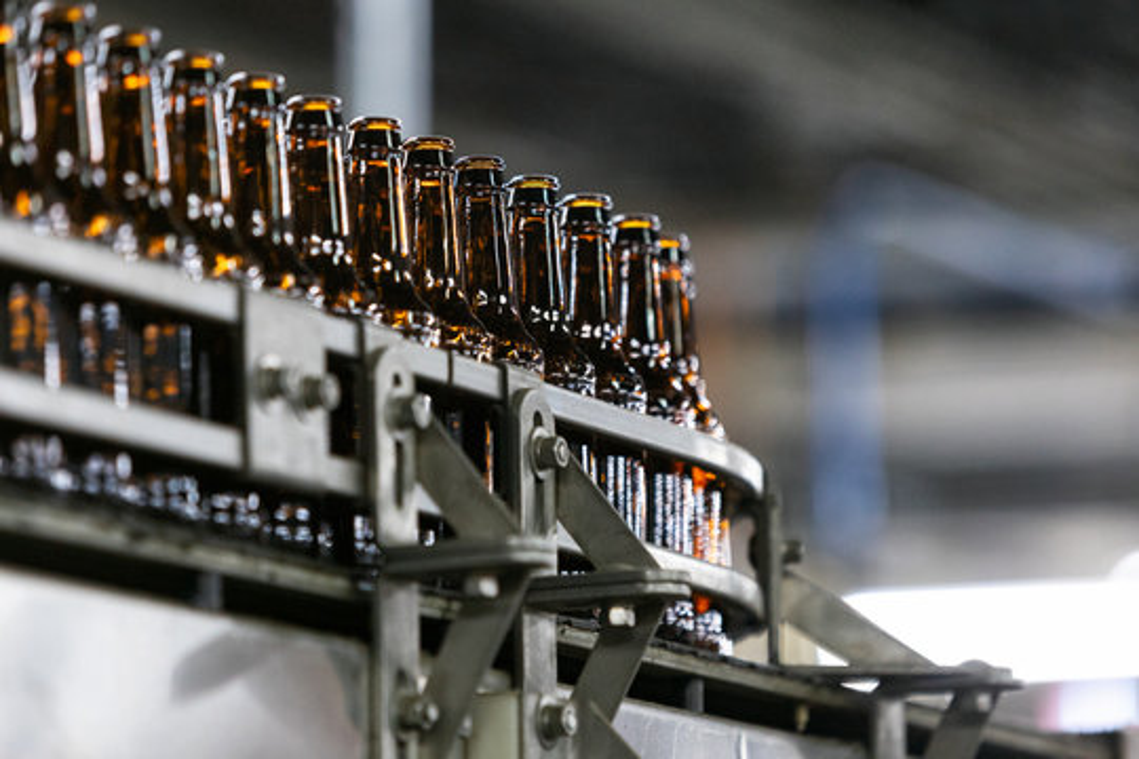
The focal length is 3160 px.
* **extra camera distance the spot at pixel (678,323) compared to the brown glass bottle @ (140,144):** 0.42 metres
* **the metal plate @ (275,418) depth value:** 1.37 metres
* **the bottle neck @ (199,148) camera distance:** 1.44 metres
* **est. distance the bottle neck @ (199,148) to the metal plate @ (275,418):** 0.14 metres
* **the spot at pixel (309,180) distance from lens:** 1.52 metres
